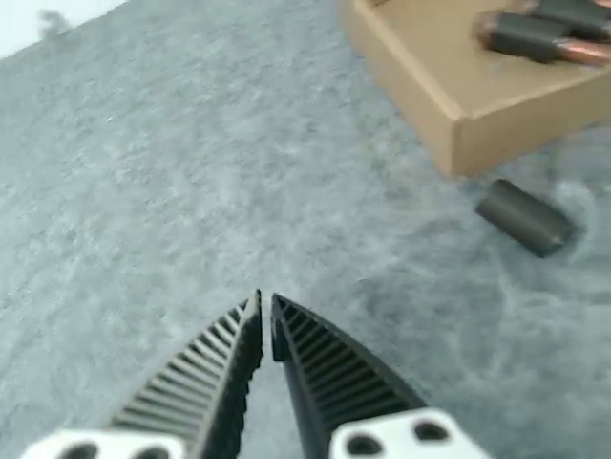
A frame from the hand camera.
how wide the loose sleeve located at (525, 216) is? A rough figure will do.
The loose sleeve located at (525, 216): about 0.02 m.

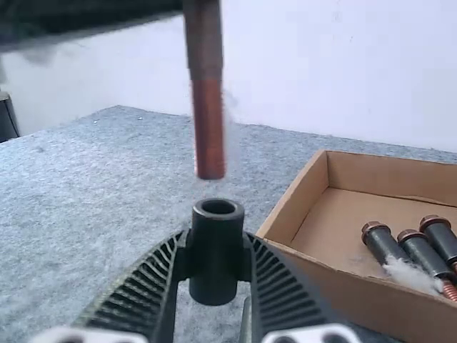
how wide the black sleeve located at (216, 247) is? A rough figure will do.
The black sleeve located at (216, 247): about 0.02 m.

